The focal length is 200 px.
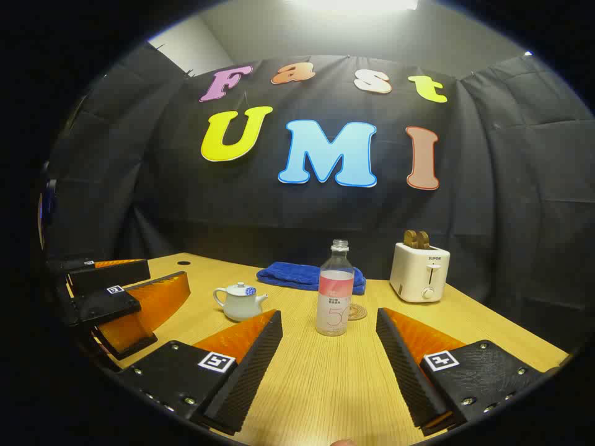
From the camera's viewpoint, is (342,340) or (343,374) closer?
(343,374)

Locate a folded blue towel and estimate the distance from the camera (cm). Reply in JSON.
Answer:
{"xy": [302, 277], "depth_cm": 52.0}

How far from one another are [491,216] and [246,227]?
961mm

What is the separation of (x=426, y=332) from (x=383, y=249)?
0.56 metres

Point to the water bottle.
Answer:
(334, 289)

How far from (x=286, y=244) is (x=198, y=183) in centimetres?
46.4

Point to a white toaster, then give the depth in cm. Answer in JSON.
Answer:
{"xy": [420, 271], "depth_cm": 37.5}

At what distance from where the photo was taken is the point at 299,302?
1.371 feet

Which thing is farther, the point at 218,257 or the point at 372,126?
the point at 218,257

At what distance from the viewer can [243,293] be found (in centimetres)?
31.0

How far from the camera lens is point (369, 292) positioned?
49.5 cm

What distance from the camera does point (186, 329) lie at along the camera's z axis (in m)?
0.24

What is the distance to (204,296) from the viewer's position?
15.48 inches

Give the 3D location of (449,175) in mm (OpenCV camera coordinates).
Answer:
(561, -214, 566)

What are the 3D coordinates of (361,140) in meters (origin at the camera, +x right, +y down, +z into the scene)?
(0.216, -0.338, 0.626)

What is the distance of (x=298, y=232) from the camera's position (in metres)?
0.65

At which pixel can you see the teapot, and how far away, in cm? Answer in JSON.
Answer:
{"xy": [239, 301], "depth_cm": 30.1}

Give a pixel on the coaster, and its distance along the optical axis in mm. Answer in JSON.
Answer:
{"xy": [357, 311], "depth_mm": 360}

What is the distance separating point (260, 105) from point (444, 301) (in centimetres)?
103.2

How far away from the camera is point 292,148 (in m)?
0.66

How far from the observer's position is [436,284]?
35.9 cm
